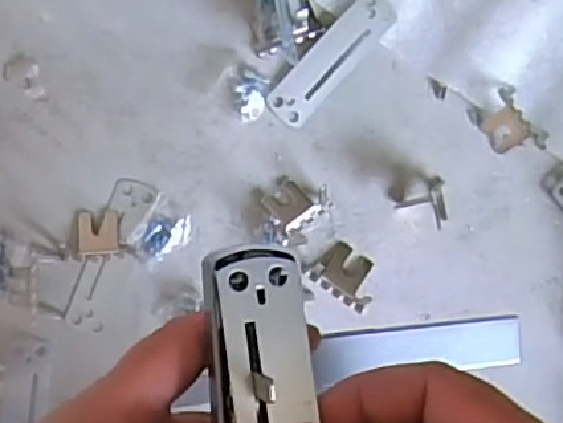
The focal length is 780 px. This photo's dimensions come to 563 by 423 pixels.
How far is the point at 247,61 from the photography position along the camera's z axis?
0.483m

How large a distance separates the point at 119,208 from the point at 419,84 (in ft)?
0.658

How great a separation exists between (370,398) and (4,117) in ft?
1.075

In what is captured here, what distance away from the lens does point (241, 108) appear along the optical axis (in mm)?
478

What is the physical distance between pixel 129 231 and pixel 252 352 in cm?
24.6

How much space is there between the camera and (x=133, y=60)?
47.9 centimetres

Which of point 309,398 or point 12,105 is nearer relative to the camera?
point 309,398

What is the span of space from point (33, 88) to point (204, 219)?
0.132 metres

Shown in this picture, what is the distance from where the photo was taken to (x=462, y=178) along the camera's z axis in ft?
1.622

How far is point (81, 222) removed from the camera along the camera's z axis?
1.550ft

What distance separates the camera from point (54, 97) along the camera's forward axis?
1.572 feet

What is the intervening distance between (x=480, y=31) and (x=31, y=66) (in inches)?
10.92

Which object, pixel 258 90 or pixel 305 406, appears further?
pixel 258 90

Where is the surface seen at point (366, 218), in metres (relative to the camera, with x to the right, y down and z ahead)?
(0.053, 0.004, 0.487)

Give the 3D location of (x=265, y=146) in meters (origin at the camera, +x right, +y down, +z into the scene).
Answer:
(-0.010, -0.040, 0.485)

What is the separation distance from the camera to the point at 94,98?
479mm

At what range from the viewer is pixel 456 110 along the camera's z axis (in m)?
0.492

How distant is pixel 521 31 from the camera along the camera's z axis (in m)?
0.487

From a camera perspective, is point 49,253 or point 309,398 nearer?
point 309,398

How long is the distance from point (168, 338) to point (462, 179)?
11.46 inches

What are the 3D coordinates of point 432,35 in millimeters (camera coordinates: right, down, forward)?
(94, -109, 489)
